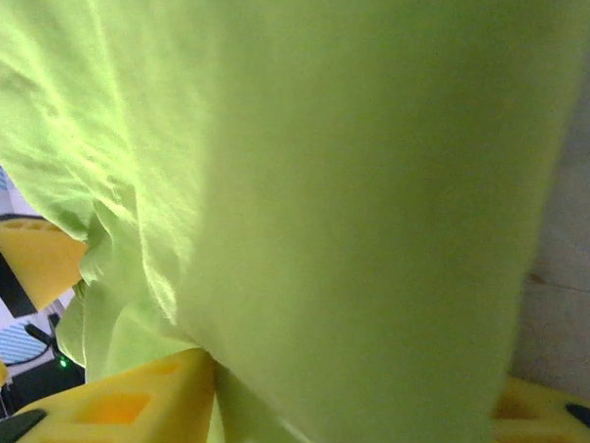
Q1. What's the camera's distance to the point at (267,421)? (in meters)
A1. About 0.082 meters.

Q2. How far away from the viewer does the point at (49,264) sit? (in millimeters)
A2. 224 millimeters or so.

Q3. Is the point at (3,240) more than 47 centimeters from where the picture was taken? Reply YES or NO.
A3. NO.

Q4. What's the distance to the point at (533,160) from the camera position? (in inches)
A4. Roughly 2.4 inches.

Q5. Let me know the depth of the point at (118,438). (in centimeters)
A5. It's 5.6 centimeters away.

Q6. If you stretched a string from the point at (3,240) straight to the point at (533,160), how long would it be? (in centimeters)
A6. approx 25.8 centimeters

